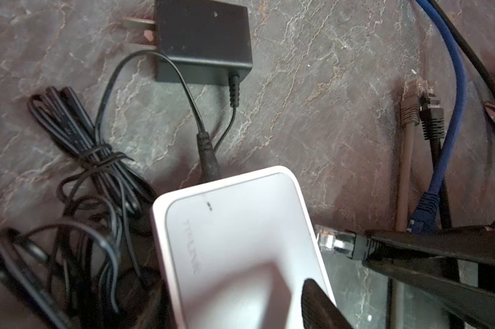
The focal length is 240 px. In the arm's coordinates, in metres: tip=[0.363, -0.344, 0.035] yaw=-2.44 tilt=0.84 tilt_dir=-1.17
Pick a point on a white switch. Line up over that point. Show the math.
White switch: at (238, 248)
Going straight down, the gripper lands at: (231, 295)
Gap right in the image ≈ 0.004 m
Gap up in the image ≈ 0.017 m
Image right, in the arm's axes = (cos(yaw), sin(yaw)) = (cos(-2.44), sin(-2.44)) = (-0.764, -0.645)
Image up, in the arm's axes = (-sin(yaw), cos(yaw)) = (0.645, -0.764)
Move = gap right × image right + gap up × image up = 0.004 × (-0.764, -0.645) + 0.017 × (0.645, -0.764) = (0.008, -0.016) m
Goal = tip + move = (0.363, -0.344) + (0.008, -0.016) = (0.371, -0.360) m
Length of the move = √(0.008² + (-0.016)²) = 0.018 m
Already lined up (within 0.02 m)? 0.018 < 0.02, so yes
